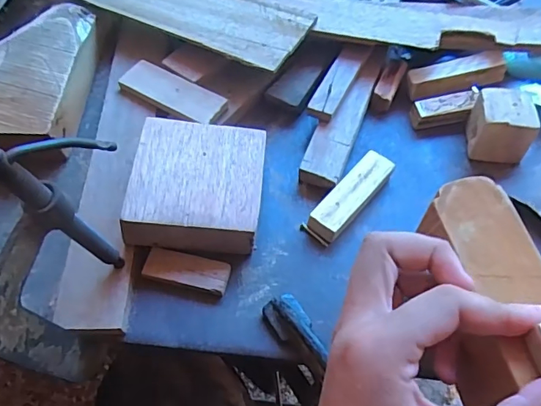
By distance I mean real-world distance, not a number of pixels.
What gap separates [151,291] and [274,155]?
5.72 inches

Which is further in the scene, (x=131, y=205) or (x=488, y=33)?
(x=488, y=33)

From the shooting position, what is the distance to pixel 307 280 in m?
0.332

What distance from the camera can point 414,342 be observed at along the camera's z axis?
0.205 metres

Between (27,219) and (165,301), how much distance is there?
11.9 centimetres

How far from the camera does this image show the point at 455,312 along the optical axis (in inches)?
8.32

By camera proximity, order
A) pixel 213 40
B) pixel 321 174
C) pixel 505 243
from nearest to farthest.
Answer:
pixel 505 243, pixel 321 174, pixel 213 40

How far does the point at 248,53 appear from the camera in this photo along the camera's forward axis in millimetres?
381

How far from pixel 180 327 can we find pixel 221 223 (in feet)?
0.239

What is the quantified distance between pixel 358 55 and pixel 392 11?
4.9 cm

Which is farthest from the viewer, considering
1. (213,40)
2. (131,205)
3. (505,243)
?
(213,40)

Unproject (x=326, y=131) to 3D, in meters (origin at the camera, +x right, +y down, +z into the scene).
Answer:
(0.043, -0.055, 0.377)

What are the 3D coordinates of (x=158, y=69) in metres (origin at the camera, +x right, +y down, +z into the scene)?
(-0.096, -0.114, 0.407)

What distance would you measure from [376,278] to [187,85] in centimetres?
24.2

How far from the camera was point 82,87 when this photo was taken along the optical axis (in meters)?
0.402

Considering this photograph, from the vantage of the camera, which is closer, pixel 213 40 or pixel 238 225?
pixel 238 225

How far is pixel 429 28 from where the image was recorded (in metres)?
0.401

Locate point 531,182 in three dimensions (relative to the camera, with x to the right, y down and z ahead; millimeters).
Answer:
(187, -15, 362)

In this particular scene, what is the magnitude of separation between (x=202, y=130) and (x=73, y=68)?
0.426ft

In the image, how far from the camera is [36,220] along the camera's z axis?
231 millimetres

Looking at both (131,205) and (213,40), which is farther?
(213,40)

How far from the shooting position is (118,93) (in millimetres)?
406

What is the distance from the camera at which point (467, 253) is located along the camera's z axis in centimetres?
24.3
